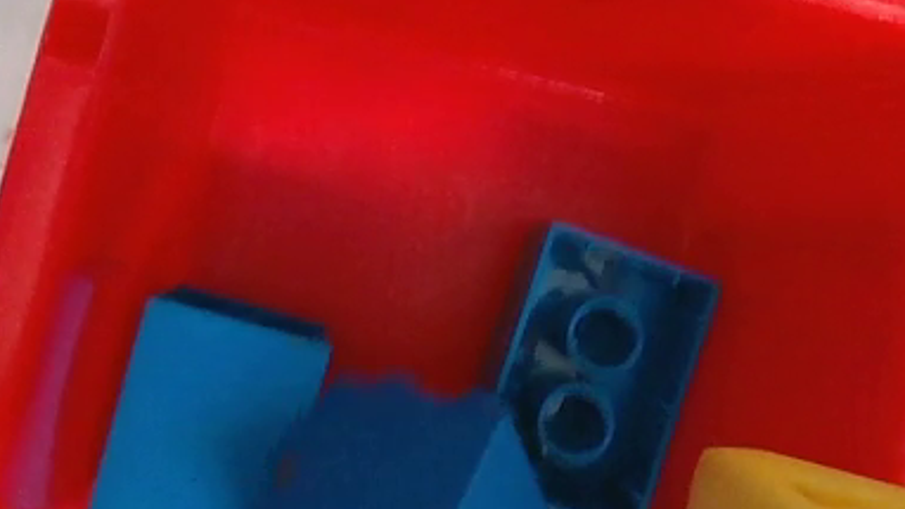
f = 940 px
> Does the left side of the frame lie nearer to the blue lego at (595,358) than the right side does?
a: yes b: no
b
> Going by the picture, should the blue lego at (595,358) be shifted right or left to make it less off-centre?
a: left b: right
a
